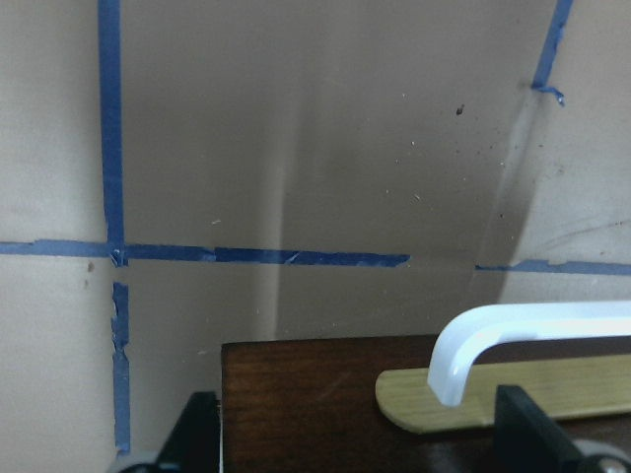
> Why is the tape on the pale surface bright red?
It isn't red; it's blue.
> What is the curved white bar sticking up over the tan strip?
A handle
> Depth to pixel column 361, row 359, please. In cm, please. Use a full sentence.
From where the picture was taken, pixel column 361, row 359 is about 19.1 cm away.
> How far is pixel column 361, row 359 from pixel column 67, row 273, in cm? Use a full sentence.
Taking depth into account, pixel column 361, row 359 and pixel column 67, row 273 are 18.4 cm apart.
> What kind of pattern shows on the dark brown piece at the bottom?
Wood grain
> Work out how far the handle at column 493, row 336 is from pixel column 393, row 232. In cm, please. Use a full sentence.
The actual distance between the handle at column 493, row 336 and pixel column 393, row 232 is close to 14.0 cm.
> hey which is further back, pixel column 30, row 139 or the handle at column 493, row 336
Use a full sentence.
Checking pixel column 30, row 139 against the handle at column 493, row 336, the farther from the camera turns out to be pixel column 30, row 139.
